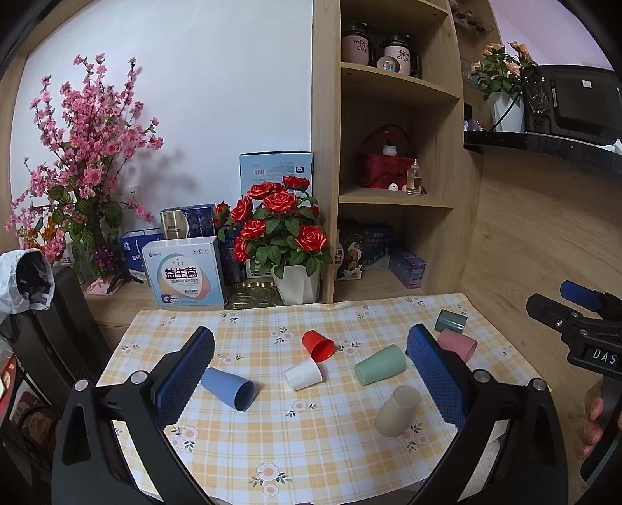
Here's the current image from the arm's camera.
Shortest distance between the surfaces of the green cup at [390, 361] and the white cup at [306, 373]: 8 cm
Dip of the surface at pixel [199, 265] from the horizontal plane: 90 deg
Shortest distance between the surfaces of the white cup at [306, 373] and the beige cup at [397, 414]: 14 cm
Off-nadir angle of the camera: 67 deg
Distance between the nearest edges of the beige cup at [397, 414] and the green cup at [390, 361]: 9 cm
